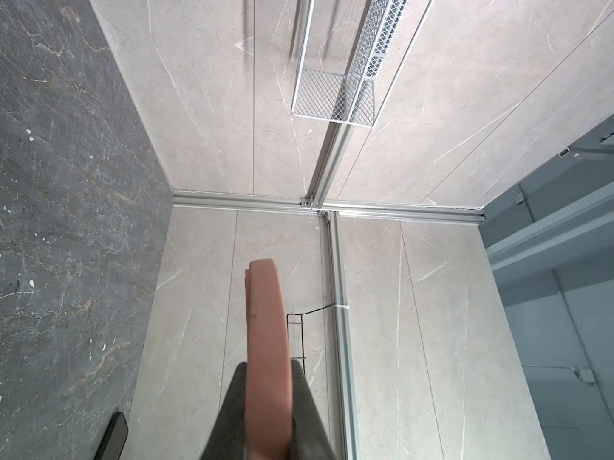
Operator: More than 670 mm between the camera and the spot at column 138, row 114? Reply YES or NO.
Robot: NO
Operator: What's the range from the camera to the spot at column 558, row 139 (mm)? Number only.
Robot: 704
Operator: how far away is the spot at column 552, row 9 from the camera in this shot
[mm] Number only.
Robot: 446
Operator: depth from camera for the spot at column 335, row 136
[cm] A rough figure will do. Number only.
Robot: 62
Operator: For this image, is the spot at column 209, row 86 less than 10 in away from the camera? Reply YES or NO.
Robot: NO
